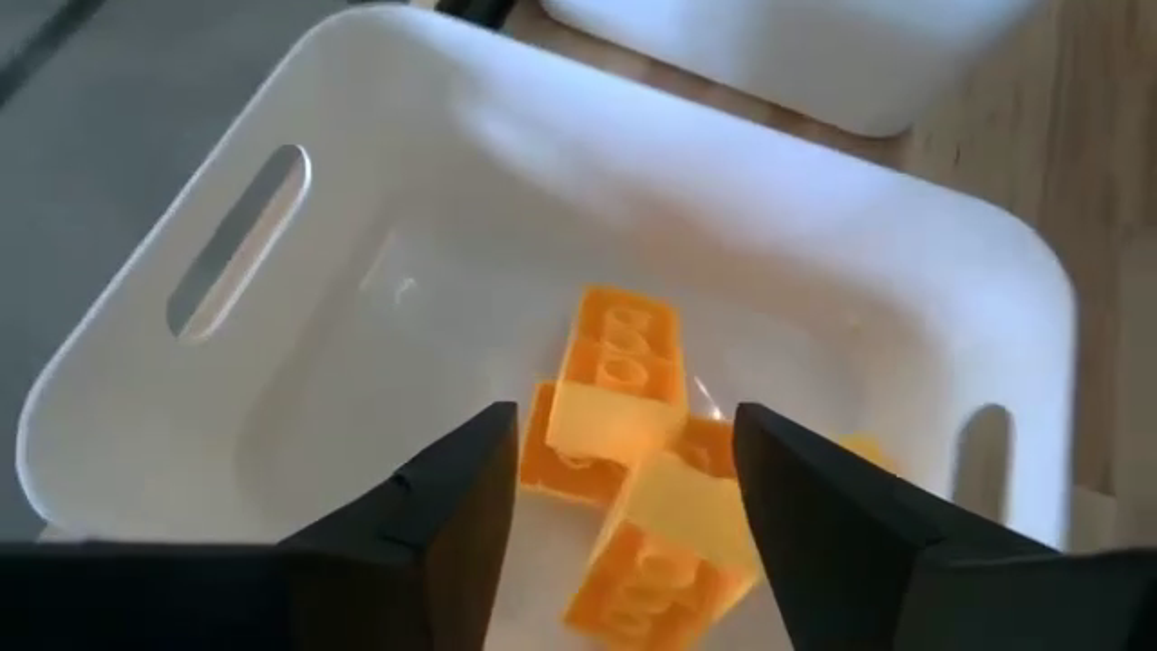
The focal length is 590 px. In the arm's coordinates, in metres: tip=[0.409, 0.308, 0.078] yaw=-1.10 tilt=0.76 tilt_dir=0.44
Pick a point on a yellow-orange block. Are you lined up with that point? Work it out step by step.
Yellow-orange block: at (620, 391)
Going straight down, the gripper lands at: (622, 465)
Error right in the picture ≈ 0.000 m
Error up in the picture ≈ 0.018 m
Picture right, in the arm's axes = (cos(yaw), sin(yaw)) = (cos(-1.10), sin(-1.10)) = (0.454, -0.891)
Picture up, in the arm's axes = (-sin(yaw), cos(yaw)) = (0.891, 0.454)
Move = error right × picture right + error up × picture up = 0.000 × (0.454, -0.891) + 0.018 × (0.891, 0.454) = (0.016, 0.008) m
Goal = tip + move = (0.409, 0.308) + (0.016, 0.008) = (0.425, 0.316) m
Distance to move = √(0.016² + 0.008²) = 0.018 m
Lined up (within 0.02 m)? 0.018 < 0.02, so yes
